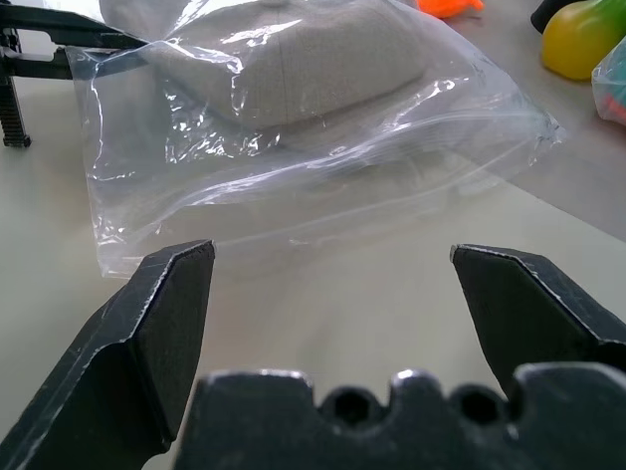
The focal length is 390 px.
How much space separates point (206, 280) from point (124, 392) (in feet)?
0.128

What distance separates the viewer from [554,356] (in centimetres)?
6.6

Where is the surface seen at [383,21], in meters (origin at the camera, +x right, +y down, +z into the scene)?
(0.040, -0.120, 0.220)

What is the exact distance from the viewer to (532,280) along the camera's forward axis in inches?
2.78

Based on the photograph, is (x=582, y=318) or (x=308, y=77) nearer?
(x=582, y=318)

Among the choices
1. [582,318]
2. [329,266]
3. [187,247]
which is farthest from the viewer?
[329,266]

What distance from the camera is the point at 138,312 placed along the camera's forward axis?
0.061 metres

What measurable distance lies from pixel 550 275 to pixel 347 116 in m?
0.152

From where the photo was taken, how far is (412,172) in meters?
0.208

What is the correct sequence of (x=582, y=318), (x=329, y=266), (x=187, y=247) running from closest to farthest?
(x=582, y=318), (x=187, y=247), (x=329, y=266)

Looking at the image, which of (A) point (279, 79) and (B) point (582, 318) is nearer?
(B) point (582, 318)

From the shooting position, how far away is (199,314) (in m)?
0.085

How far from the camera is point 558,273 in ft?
0.236

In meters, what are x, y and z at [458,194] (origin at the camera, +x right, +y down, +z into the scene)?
(0.077, -0.021, 0.208)

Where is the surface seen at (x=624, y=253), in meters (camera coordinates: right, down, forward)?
(0.160, 0.009, 0.202)

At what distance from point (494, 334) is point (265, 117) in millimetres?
146

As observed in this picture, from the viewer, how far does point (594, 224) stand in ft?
0.693

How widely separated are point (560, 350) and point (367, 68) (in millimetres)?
184

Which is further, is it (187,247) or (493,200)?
(493,200)

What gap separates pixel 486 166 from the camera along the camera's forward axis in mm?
221

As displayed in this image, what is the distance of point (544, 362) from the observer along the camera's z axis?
0.222ft

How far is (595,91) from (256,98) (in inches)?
8.33

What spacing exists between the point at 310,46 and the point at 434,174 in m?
0.095
